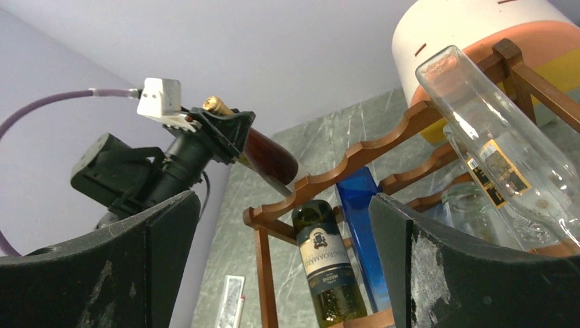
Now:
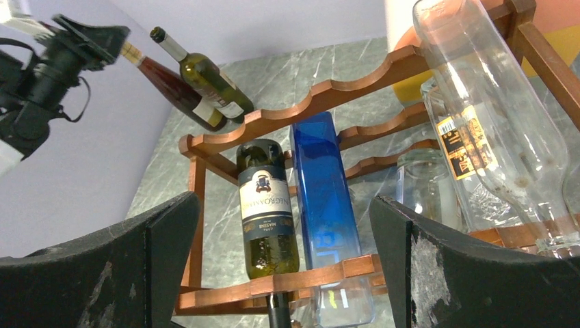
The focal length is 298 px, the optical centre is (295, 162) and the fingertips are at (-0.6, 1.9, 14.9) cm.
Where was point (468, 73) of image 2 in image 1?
[482, 111]
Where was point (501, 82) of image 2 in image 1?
[508, 117]
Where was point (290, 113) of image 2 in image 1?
[332, 175]
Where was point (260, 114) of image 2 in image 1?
[307, 180]
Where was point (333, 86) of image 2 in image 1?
[364, 146]
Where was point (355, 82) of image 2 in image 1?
[382, 139]
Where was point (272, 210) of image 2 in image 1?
[332, 263]
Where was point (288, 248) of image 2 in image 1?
[353, 297]
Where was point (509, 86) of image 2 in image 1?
[515, 120]
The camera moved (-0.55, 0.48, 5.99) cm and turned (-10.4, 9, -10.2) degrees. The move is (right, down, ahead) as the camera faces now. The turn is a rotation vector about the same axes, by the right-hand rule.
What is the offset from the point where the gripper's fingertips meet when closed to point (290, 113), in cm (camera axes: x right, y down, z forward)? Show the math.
Same point in image 1: (332, 175)
Lens distortion: small
Corrected for the turn = (332, 175) rotated by (10.4, -9, 10.2) degrees = (287, 123)
Shift in y = 123 - 113 = 10 px
Pixels from centre = 123 - 162 = -39 px
Depth = (focal length · move down - pixels from centre · move ahead) / shift = (298 · 0.48 - (-39) · 5.99) / 10 = (143.04 - (-233.61)) / 10 = 376.65 / 10 = 37.7 cm
Right of the camera = (x - centre x) · depth / focal length = (290 - 295) · 37.7 / 298 = -0.6 cm
Down from the camera = (y - centre y) · depth / focal length = (113 - 162) · 37.7 / 298 = -6.2 cm
Offset = (right, down, depth) - fingertips = (-0.6, -6.2, 37.7) - (-0.6, 1.9, 14.9) = (0.0, -8.1, 22.8) cm
Is that point where the fingertips would close? no
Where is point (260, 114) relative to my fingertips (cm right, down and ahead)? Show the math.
Same point in image 1: (307, 180)
Lens distortion: small
Corrected for the turn = (307, 180) rotated by (10.4, -9, 10.2) degrees = (262, 123)
Shift in y = 123 - 114 = 9 px, too small to triangulate
Estimated depth ≈ 38.0 cm
Right of the camera = (x - centre x) · depth / focal length = (260 - 295) · 38.0 / 298 = -4.5 cm
Down from the camera = (y - centre y) · depth / focal length = (114 - 162) · 38.0 / 298 = -6.1 cm
Offset = (right, down, depth) - fingertips = (-4.5, -6.1, 38.0) - (-0.6, 1.9, 14.9) = (-3.9, -8.0, 23.1) cm
Is that point where the fingertips would close? no
